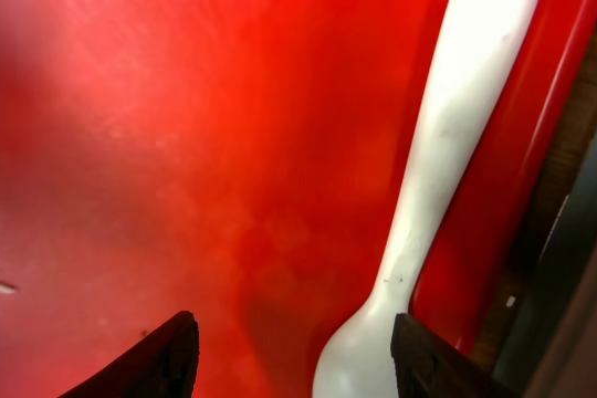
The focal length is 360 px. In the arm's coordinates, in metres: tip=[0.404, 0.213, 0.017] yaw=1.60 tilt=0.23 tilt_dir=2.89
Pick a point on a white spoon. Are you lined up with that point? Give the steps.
White spoon: at (485, 23)
Spot straight below the gripper: (289, 291)
Offset right in the image ≈ 0.050 m
Offset up in the image ≈ 0.079 m
Image right, in the arm's axes = (cos(yaw), sin(yaw)) = (cos(1.60), sin(1.60)) = (-0.029, 1.000)
Image up, in the arm's axes = (-sin(yaw), cos(yaw)) = (-1.000, -0.029)
Move = offset right × image right + offset up × image up = 0.050 × (-0.029, 1.000) + 0.079 × (-1.000, -0.029) = (-0.080, 0.048) m
Goal = tip + move = (0.404, 0.213) + (-0.080, 0.048) = (0.324, 0.261) m
Distance to move = √((-0.080)² + 0.048²) = 0.093 m
Lined up (within 0.02 m)? 0.093 ≥ 0.02, so no
